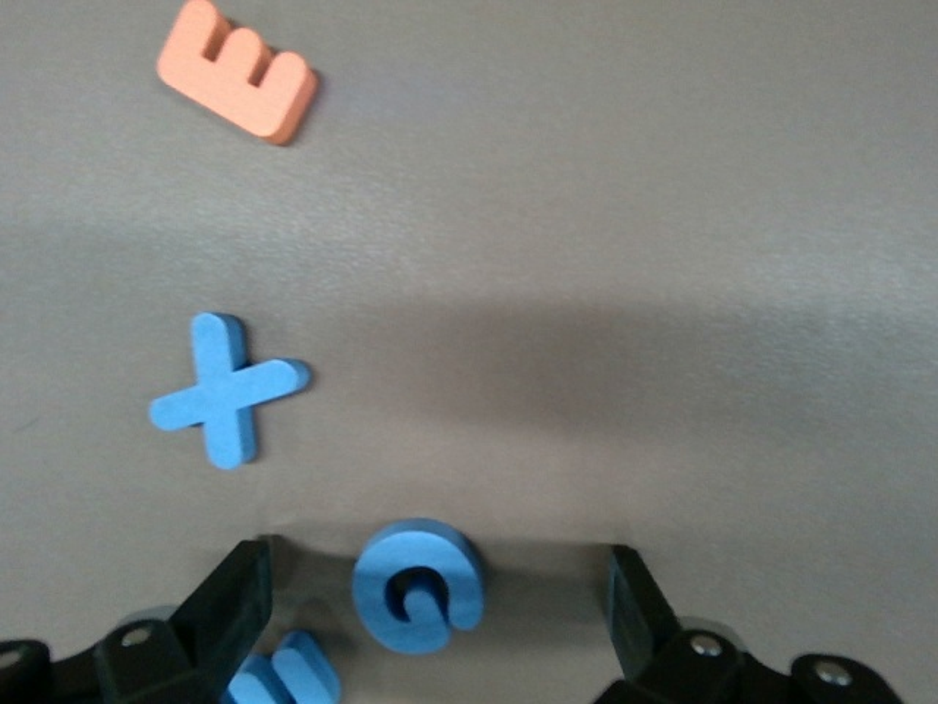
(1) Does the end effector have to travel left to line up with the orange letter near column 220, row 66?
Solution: Yes.
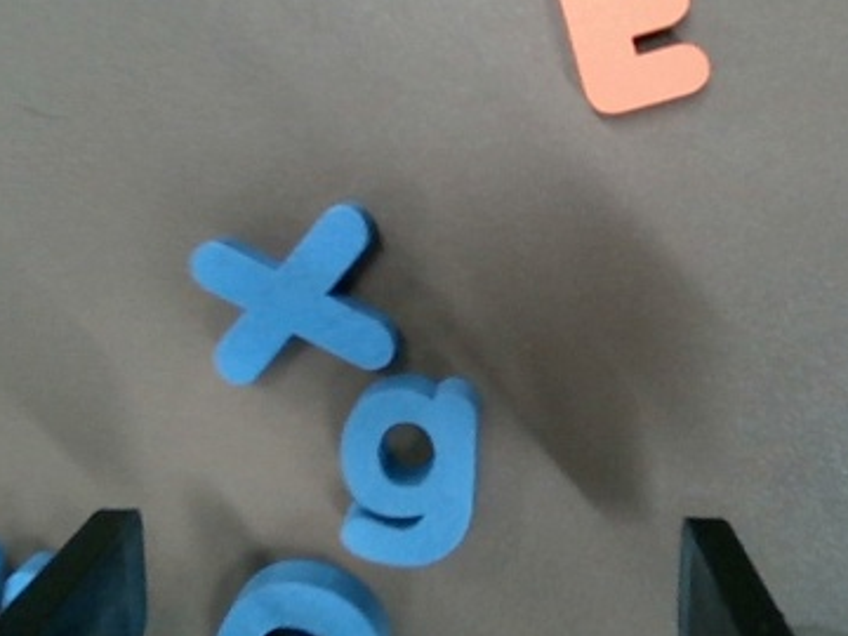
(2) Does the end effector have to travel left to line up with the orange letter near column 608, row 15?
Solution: No.
